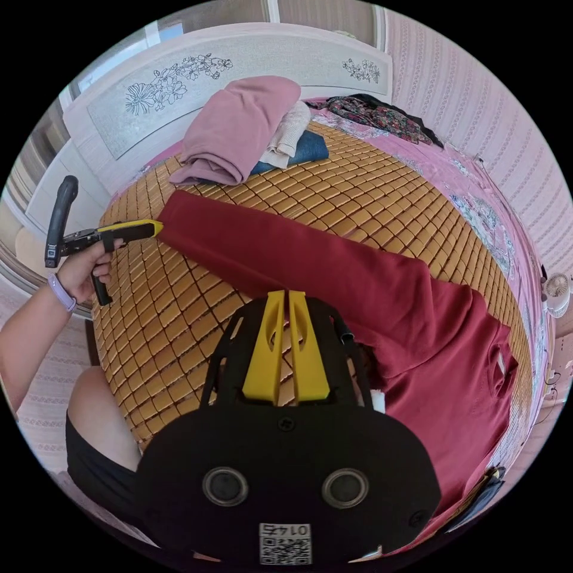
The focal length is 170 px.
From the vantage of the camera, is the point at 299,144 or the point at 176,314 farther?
the point at 299,144

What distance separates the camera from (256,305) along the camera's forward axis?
0.328 feet

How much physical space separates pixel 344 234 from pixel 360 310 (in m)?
0.099

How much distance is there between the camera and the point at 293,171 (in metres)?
0.253

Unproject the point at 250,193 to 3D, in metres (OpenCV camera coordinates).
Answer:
(-0.058, -0.155, 0.236)

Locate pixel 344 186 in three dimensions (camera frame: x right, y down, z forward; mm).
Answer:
(95, -171, 233)

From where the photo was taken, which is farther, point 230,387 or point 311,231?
point 311,231

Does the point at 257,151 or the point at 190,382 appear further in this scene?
the point at 257,151

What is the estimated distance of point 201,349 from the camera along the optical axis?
0.525 ft

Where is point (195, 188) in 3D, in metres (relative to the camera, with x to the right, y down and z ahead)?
(-0.179, -0.200, 0.263)

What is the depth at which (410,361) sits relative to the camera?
0.136 meters

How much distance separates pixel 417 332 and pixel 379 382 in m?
0.067

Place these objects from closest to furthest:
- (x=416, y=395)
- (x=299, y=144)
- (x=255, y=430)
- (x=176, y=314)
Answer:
(x=255, y=430)
(x=416, y=395)
(x=176, y=314)
(x=299, y=144)

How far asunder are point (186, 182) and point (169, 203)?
0.065 m

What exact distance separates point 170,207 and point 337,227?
287mm

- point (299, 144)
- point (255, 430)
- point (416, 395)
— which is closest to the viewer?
point (255, 430)

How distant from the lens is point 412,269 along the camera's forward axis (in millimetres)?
164

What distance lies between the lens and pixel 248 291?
0.588 ft

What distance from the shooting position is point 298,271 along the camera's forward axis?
0.181 meters

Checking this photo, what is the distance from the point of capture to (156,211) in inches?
9.55

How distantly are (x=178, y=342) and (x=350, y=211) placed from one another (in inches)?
11.00

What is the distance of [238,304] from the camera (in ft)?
0.583

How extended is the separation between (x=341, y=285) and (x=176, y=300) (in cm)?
19.5
